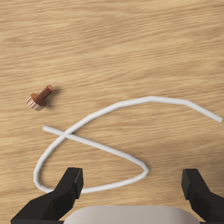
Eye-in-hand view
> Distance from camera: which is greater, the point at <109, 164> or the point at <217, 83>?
point at <109, 164>
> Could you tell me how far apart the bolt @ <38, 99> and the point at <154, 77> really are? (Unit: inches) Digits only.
4.9
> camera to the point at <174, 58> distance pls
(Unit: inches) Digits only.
8.4
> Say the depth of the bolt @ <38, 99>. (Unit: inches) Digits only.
9.0
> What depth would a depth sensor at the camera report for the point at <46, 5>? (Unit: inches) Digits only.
8.2
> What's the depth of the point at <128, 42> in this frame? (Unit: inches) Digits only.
8.4
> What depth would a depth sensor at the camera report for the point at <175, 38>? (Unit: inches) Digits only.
8.1
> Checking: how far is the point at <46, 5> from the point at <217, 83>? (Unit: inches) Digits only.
7.5
